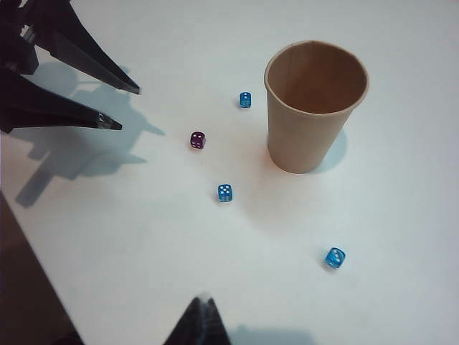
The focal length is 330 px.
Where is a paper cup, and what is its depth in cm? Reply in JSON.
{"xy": [316, 82], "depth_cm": 28.0}
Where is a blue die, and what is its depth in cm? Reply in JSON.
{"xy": [335, 256], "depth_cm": 25.0}
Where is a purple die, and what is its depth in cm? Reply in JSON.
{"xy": [198, 138], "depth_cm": 31.0}
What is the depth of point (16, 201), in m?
0.290
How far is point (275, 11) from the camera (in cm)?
43.0
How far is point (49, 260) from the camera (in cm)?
26.3
